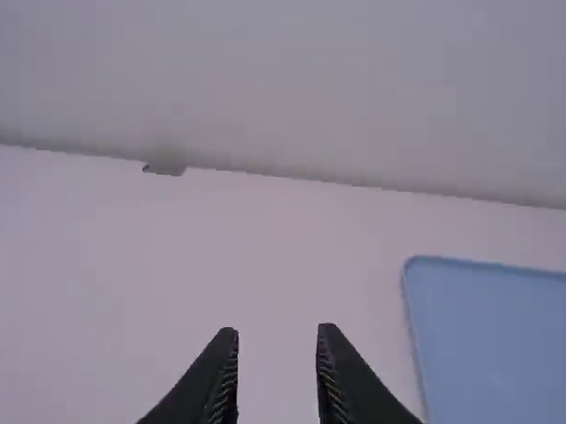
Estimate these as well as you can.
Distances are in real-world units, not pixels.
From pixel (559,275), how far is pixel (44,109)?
77.4 centimeters
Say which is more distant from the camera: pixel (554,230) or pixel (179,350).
pixel (554,230)
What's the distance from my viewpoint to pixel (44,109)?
58.6 centimeters
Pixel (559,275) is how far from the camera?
44.7 centimeters
